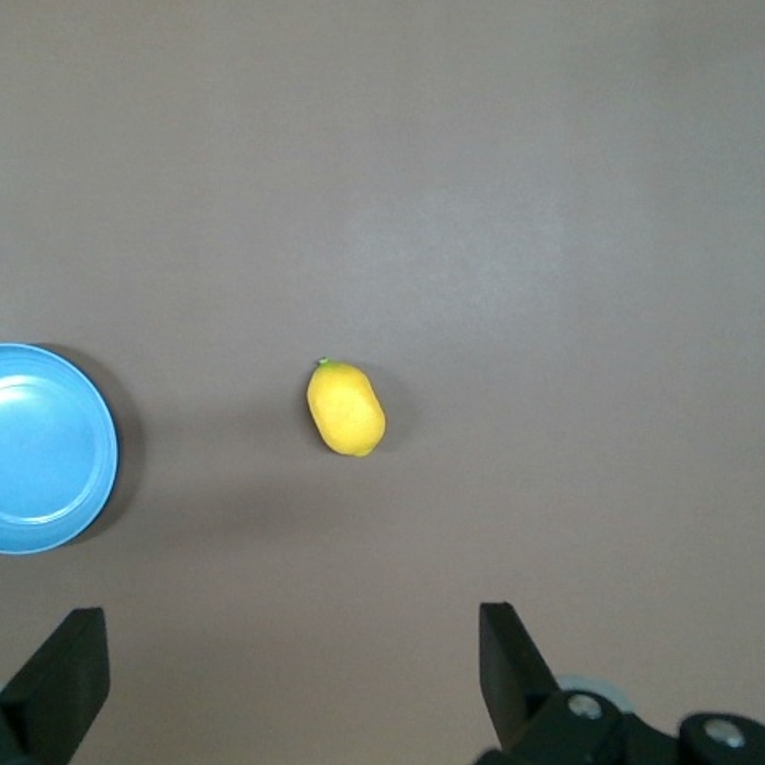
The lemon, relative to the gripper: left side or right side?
right
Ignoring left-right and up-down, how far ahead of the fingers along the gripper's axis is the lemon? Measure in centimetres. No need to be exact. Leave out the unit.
37
